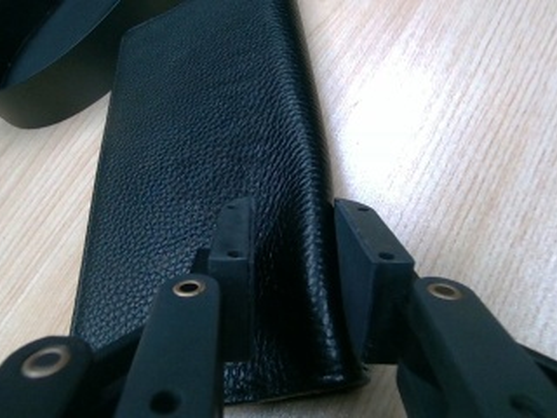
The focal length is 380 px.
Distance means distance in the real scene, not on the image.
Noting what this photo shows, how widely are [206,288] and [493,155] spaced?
0.097 meters

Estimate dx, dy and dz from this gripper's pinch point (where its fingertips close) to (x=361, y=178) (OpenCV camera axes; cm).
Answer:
(2.4, -1.7, 1.6)

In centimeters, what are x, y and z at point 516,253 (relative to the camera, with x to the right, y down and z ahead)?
(6.3, 1.2, 10.3)

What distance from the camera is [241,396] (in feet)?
0.279

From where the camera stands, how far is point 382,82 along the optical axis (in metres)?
0.144

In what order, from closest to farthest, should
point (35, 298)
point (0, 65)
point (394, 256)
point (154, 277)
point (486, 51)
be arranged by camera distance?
point (394, 256) → point (154, 277) → point (486, 51) → point (35, 298) → point (0, 65)

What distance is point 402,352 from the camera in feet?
0.242

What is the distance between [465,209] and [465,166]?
0.049 feet

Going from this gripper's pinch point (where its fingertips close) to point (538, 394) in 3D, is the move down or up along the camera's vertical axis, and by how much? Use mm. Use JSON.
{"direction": "down", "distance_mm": 16}

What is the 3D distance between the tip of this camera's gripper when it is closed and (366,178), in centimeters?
3.4

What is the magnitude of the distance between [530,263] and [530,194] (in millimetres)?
21

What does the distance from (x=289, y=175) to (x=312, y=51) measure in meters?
0.085

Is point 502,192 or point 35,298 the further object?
point 35,298

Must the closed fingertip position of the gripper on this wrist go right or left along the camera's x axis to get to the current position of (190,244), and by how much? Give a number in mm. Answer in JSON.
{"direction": "left", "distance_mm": 30}

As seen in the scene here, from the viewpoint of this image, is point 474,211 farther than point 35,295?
No

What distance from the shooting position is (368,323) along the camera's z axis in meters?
0.075

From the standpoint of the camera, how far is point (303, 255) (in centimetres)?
9.3

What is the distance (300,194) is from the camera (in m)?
0.101

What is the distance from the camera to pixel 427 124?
0.426 ft

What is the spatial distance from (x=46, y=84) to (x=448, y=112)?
0.642ft

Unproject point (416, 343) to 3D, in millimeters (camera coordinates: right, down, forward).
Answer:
(24, 24, 68)

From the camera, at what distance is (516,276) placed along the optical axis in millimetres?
101

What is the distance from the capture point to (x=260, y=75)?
14.1cm

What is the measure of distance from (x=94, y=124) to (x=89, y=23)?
4.50 inches

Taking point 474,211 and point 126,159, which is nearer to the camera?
point 474,211

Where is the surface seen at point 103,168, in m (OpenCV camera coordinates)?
(-0.075, -0.018, 0.157)

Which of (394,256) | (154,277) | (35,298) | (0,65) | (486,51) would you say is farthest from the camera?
(0,65)
